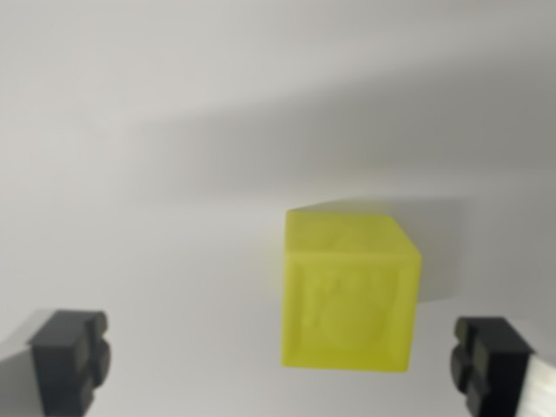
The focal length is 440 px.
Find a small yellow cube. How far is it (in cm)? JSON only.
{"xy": [352, 271], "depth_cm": 17.6}
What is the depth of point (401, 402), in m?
0.253
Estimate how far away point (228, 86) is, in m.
0.205
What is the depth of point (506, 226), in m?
0.222
